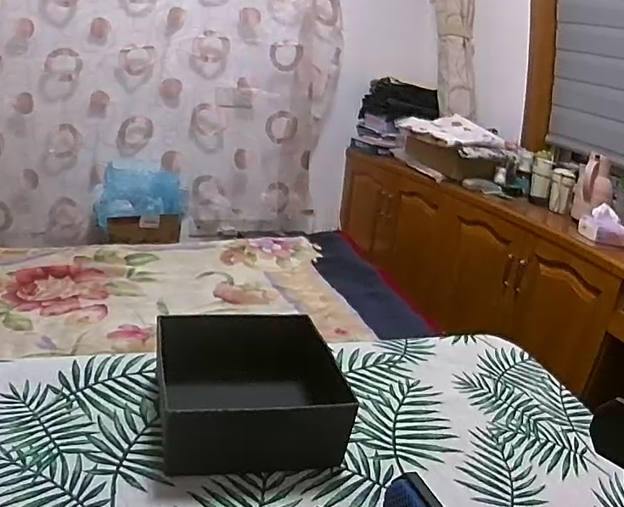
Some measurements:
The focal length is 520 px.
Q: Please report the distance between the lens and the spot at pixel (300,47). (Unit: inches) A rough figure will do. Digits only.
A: 88
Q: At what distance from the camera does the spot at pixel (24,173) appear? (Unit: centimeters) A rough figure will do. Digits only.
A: 191
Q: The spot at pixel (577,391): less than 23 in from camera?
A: Nope
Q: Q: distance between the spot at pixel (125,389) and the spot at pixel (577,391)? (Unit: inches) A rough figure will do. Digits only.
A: 54
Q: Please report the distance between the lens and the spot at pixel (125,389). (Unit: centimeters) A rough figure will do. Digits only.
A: 39
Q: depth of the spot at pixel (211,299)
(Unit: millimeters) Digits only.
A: 1266
